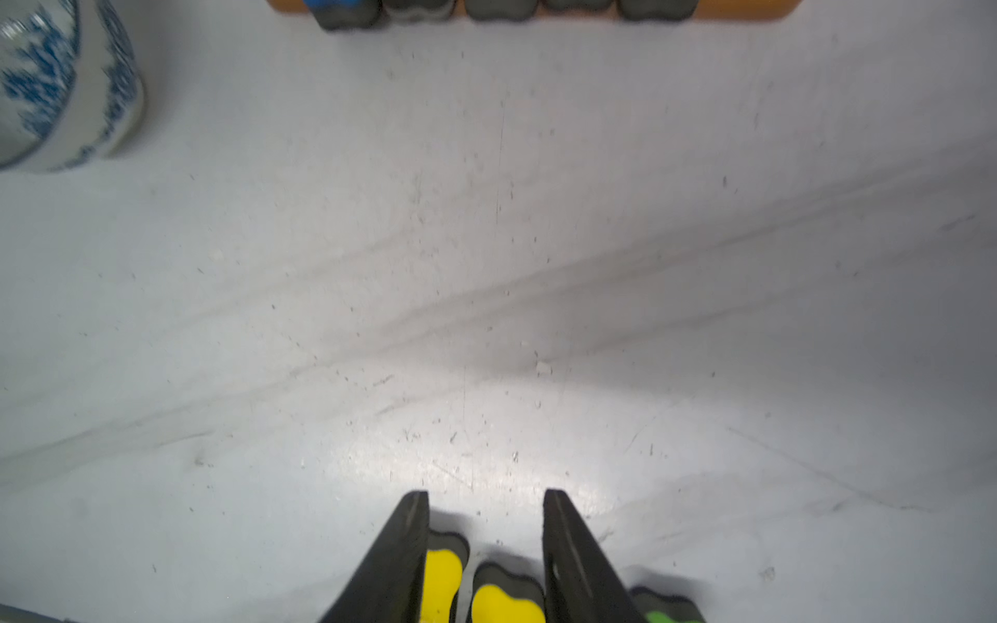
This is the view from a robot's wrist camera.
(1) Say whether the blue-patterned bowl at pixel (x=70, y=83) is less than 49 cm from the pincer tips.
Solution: Yes
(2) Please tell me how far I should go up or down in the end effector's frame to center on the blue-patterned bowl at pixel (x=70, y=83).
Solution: Up 10.5 cm
